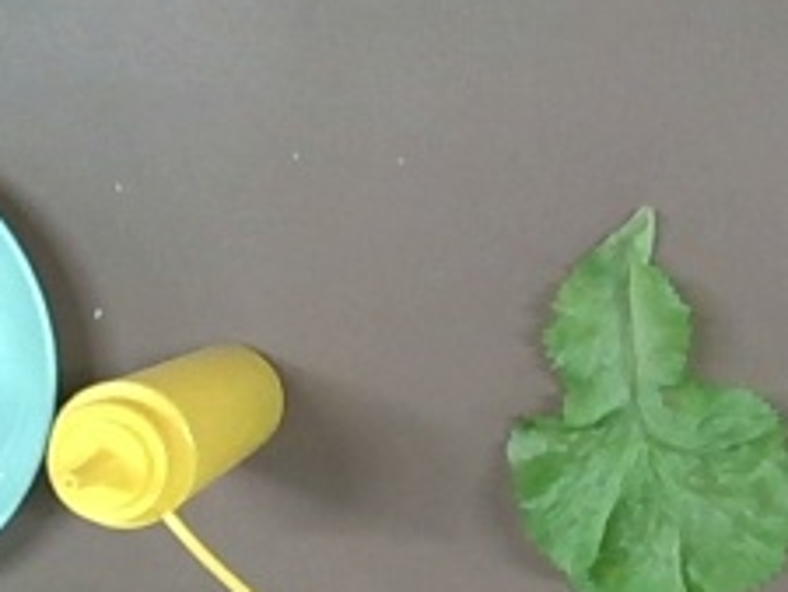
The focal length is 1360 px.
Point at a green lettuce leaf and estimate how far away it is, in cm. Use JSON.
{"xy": [663, 488], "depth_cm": 56.0}
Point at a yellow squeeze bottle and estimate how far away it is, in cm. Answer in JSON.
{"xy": [141, 439], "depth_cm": 41.8}
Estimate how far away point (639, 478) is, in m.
0.560
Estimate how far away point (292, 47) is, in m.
0.545
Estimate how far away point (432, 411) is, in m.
0.567
